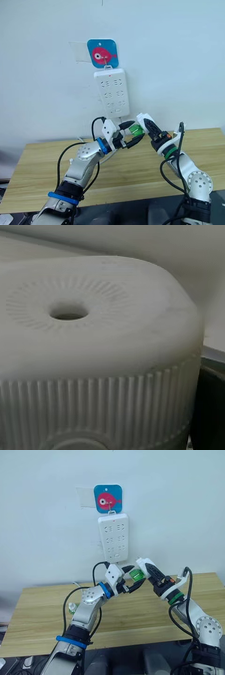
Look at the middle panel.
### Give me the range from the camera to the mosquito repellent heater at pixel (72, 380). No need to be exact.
Roughly 71 mm.

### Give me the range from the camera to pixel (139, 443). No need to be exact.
Roughly 82 mm.

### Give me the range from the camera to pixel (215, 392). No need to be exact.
Roughly 87 mm.

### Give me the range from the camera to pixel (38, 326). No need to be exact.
Roughly 80 mm.

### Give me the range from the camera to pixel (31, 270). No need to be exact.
Roughly 108 mm.

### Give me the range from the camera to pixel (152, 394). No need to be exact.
Roughly 77 mm.

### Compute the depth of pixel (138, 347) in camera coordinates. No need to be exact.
Roughly 75 mm.

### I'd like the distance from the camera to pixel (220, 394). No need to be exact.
Roughly 85 mm.

